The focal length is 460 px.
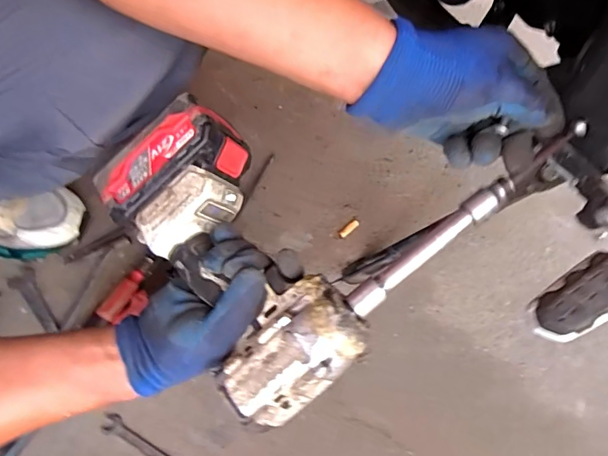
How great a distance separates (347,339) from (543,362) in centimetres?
33.0

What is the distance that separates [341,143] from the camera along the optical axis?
2.151 ft

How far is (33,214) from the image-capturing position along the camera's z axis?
54.6 centimetres

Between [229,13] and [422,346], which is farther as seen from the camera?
[422,346]

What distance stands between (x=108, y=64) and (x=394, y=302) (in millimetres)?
382

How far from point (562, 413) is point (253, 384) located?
1.242 feet

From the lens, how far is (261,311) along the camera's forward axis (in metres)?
0.346

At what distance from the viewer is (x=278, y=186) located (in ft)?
2.035

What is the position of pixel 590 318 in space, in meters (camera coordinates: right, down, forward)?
(0.188, 0.060, 0.290)

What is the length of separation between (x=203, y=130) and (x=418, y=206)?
1.122 feet

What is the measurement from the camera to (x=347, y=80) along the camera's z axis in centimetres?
28.8

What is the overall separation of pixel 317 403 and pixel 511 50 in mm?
389

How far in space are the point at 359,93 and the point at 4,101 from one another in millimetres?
242

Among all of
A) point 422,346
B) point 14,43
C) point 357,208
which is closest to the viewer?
point 14,43

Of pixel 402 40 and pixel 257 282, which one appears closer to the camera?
pixel 402 40

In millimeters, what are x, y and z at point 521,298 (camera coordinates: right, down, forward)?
(267, 87, 549)

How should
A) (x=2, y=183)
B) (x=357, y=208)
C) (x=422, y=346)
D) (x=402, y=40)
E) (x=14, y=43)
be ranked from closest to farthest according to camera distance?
(x=402, y=40) → (x=14, y=43) → (x=2, y=183) → (x=422, y=346) → (x=357, y=208)

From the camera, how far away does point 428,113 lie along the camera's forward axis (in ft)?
0.945

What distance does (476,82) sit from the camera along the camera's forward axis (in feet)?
0.897

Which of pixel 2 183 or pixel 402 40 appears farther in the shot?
pixel 2 183

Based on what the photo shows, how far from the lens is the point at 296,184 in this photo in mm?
624

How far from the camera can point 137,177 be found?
0.382 metres

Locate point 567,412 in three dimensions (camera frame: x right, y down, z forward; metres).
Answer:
(0.295, 0.207, 0.491)
